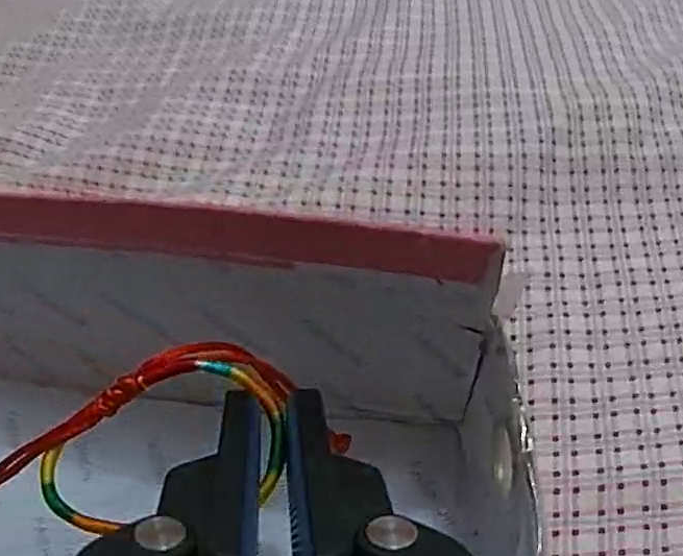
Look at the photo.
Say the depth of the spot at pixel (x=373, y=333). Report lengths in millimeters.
141

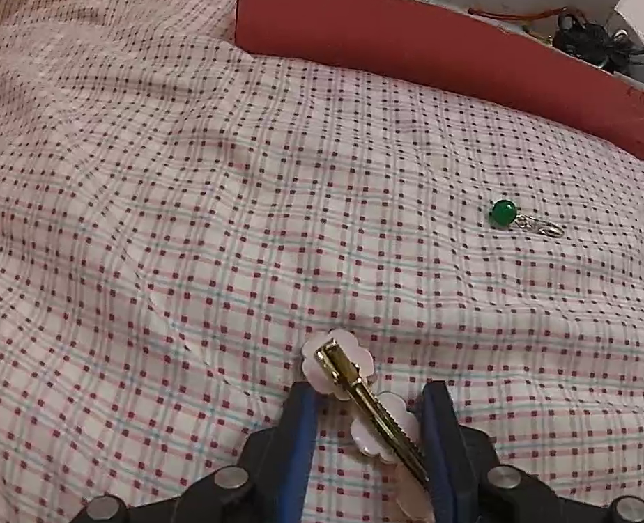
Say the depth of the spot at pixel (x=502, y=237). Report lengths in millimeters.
150

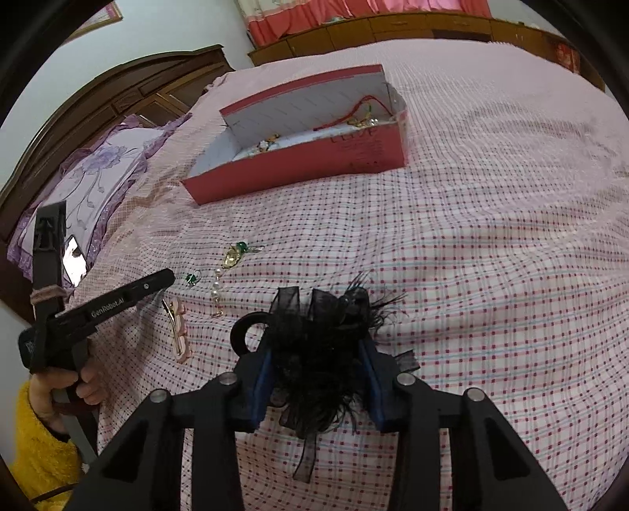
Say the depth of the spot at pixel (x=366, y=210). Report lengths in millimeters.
179

